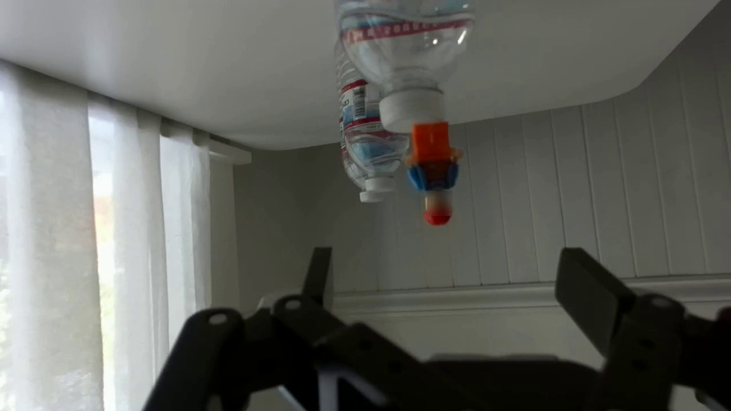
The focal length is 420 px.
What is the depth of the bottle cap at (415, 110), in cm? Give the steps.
True size ~ 2.7 cm
Edge pixels: (380, 113), (444, 108)
Apparent size = sqrt((444 - 380)**2 + (113 - 108)**2) = 64 px
Distance from the camera = focal length * true size / apparent size = 420 * 2.7 / 64 = 17.7 cm
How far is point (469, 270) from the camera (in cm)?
121.9
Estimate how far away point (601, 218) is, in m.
1.106
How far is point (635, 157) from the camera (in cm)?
107.6
